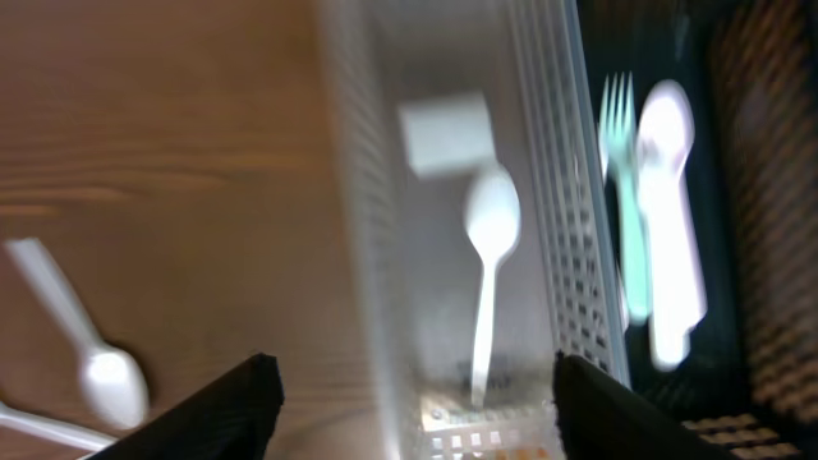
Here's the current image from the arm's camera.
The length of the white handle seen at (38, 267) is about 0.101m.
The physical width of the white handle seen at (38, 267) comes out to 0.026m.
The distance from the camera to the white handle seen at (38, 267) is 0.321m.
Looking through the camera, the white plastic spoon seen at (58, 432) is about 0.319m away.
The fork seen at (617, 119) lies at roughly 0.294m from the camera.
